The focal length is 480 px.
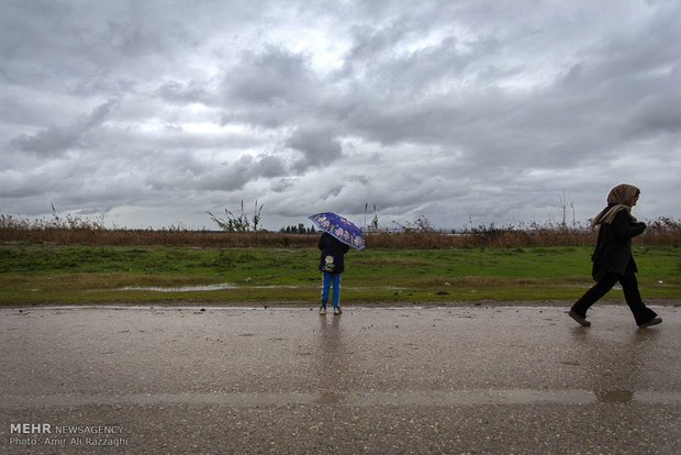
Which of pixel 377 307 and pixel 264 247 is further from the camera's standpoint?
pixel 264 247

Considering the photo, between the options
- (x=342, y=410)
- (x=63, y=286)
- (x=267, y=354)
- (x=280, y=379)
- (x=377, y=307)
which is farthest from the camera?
(x=63, y=286)

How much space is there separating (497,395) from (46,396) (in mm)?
4559

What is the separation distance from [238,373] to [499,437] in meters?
3.03

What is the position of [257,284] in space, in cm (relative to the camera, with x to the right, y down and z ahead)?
(-299, 204, 1712)

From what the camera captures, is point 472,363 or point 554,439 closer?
point 554,439

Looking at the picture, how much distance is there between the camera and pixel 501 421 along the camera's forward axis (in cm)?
417

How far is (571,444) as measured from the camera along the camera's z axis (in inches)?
147

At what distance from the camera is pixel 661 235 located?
36.0 metres

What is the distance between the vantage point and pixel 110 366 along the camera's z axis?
231 inches

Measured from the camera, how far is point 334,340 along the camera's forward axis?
24.4 feet

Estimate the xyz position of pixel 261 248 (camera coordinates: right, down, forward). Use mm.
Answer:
(-5092, 1389, 30844)

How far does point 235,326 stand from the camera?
8.51m

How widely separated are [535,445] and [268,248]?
1093 inches

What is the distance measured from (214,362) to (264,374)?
2.91ft

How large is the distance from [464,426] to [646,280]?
16.6 m

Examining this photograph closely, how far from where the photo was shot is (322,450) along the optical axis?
3.69 meters

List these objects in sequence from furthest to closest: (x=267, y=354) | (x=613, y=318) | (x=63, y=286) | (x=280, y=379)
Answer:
(x=63, y=286)
(x=613, y=318)
(x=267, y=354)
(x=280, y=379)

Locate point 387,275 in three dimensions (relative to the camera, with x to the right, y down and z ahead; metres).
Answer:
(1.89, 1.93, 19.27)

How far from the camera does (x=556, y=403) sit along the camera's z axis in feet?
15.0

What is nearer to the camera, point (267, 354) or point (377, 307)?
point (267, 354)

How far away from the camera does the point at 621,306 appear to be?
11.2 m

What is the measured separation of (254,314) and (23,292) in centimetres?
868
